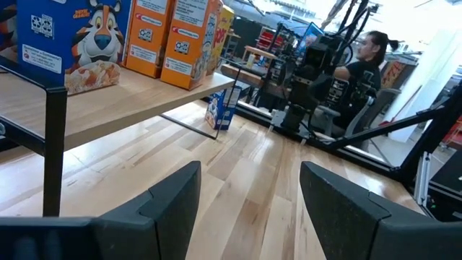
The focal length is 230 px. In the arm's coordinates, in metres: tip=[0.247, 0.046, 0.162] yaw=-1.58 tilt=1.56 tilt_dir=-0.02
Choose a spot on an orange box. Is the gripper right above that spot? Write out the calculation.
Orange box: pixel (151, 11)
Where the gripper would land: below the picture
Gap right in the picture ≈ -0.130 m
Gap up in the picture ≈ 0.217 m
Picture right, in the arm's axes = (cos(yaw), sin(yaw)) = (cos(-1.58), sin(-1.58)) = (-0.009, -1.000)
Picture up, in the arm's axes = (-sin(yaw), cos(yaw)) = (1.000, -0.009)
Move = gap right × picture right + gap up × picture up = -0.130 × (-0.009, -1.000) + 0.217 × (1.000, -0.009) = (0.218, 0.128) m
New position = tip + move = (0.247, 0.046) + (0.218, 0.128) = (0.465, 0.174) m
Distance to move = √(0.218² + 0.128²) = 0.253 m
Lined up (within 0.02 m)? 0.253 ≥ 0.02, so no
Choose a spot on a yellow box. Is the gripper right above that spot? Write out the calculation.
Yellow box: pixel (227, 14)
Where the gripper would land: below the picture
Gap right in the picture ≈ -0.050 m
Gap up in the picture ≈ 0.356 m
Picture right, in the arm's axes = (cos(yaw), sin(yaw)) = (cos(-1.58), sin(-1.58)) = (-0.009, -1.000)
Picture up, in the arm's axes = (-sin(yaw), cos(yaw)) = (1.000, -0.009)
Move = gap right × picture right + gap up × picture up = -0.050 × (-0.009, -1.000) + 0.356 × (1.000, -0.009) = (0.356, 0.047) m
New position = tip + move = (0.247, 0.046) + (0.356, 0.047) = (0.603, 0.093) m
Distance to move = √(0.356² + 0.047²) = 0.359 m
Lined up (within 0.02 m)? 0.359 ≥ 0.02, so no
